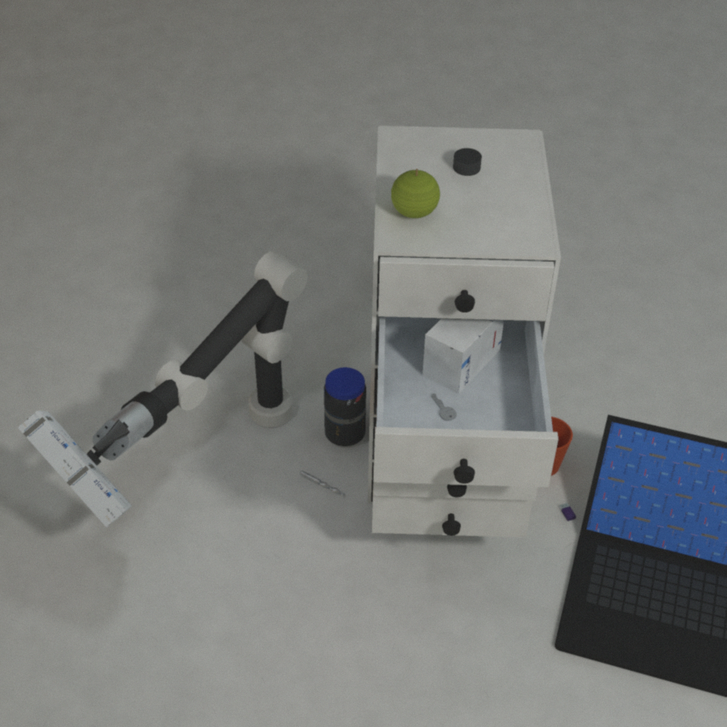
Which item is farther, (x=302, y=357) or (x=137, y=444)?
(x=302, y=357)

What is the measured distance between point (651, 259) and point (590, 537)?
2.453 feet

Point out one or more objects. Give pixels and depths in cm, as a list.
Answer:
- laptop [653,558]: 180.7 cm
- jar [344,406]: 190.2 cm

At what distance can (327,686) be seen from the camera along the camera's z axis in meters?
1.656

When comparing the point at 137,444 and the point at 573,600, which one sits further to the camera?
the point at 137,444

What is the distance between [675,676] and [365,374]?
0.769 meters

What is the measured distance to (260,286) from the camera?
1.829m

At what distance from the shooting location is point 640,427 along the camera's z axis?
1791 mm

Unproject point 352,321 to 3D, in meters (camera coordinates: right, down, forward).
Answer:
(-0.022, -0.081, 2.205)

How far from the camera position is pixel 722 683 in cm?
165.4

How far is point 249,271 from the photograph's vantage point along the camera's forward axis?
2.306m

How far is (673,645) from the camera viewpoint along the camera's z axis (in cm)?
169.7

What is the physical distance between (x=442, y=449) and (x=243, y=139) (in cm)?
139.0

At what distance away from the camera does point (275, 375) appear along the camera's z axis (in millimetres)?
1943

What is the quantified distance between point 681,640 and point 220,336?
2.787 feet

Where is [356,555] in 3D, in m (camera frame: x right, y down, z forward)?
(-0.011, 0.305, 1.820)

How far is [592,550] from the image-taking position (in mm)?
1817

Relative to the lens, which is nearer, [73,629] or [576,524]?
[73,629]
